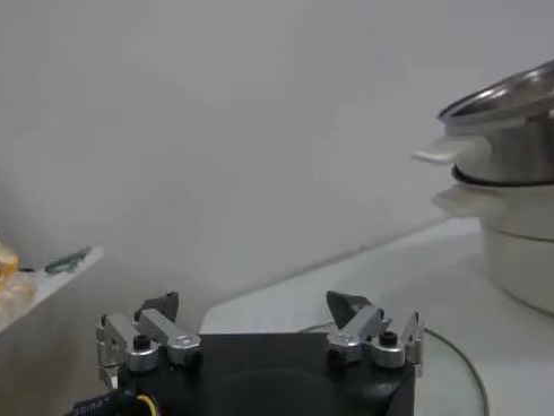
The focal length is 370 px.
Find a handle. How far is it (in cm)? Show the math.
Location: (452, 149)
Endpoints: (421, 150), (491, 150)
Size in pixels = 491 - 421 = 70 px
Real size ≈ 6.7 cm
Depth = focal length × real size / size in pixels = 370 × 6.7 / 70 = 35.4 cm
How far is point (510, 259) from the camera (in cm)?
38.2
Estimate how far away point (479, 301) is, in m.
0.435
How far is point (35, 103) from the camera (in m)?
0.722
